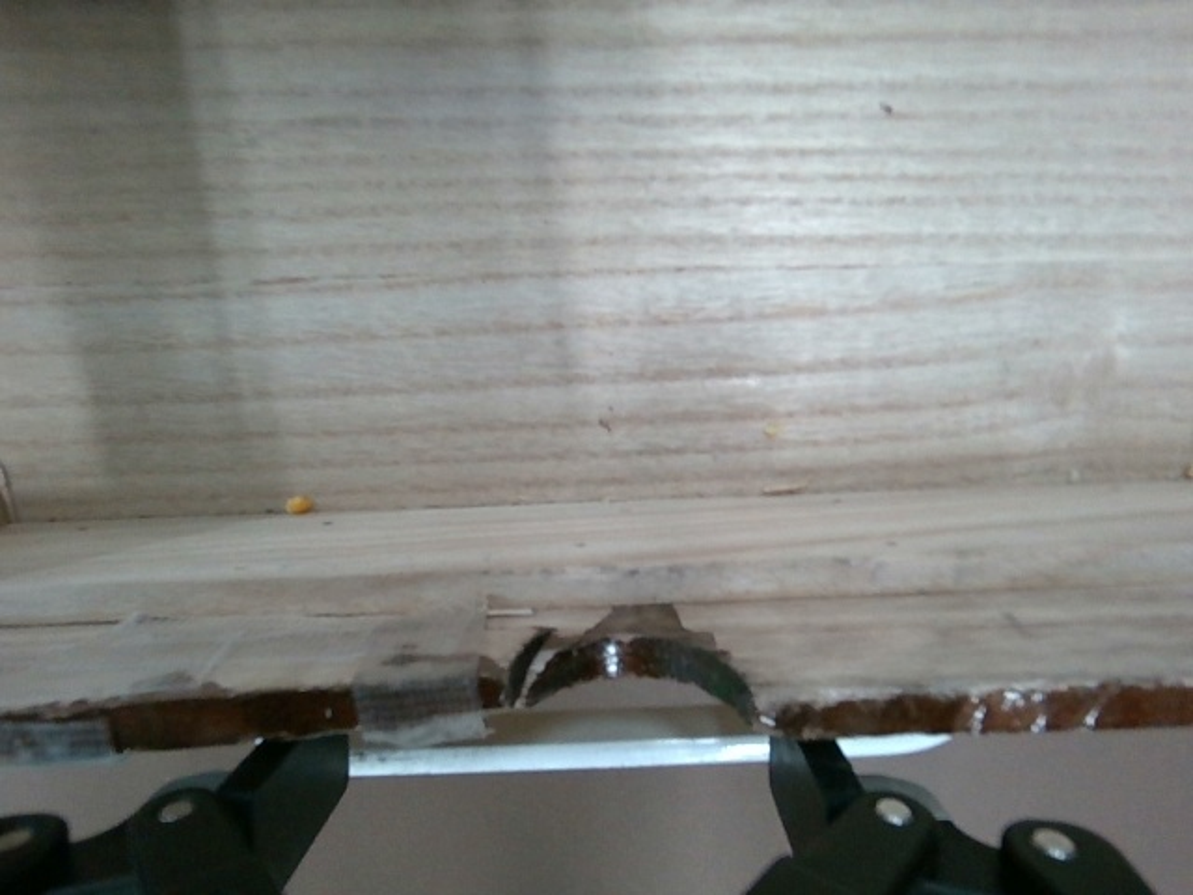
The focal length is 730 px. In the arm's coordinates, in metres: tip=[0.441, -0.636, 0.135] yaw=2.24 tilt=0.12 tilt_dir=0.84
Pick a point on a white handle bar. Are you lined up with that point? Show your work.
White handle bar: pixel (558, 754)
Spot straight below the gripper: (557, 728)
Error right in the image: about 0.000 m
Error up in the image: about 0.000 m
Image right, in the arm's axes = (cos(yaw), sin(yaw)) = (cos(2.24), sin(2.24)) = (-0.620, 0.784)
Image up, in the arm's axes = (-sin(yaw), cos(yaw)) = (-0.784, -0.620)
Move = error right * image right + error up * image up = 0.000 * (-0.620, 0.784) + 0.000 * (-0.784, -0.620) = (0.000, 0.000) m
New position = tip + move = (0.441, -0.636) + (0.000, 0.000) = (0.441, -0.636) m
Distance to move = sqrt(0.000^2 + 0.000^2) = 0.000 m
Lined up (within 0.02 m)? 0.000 < 0.02, so yes
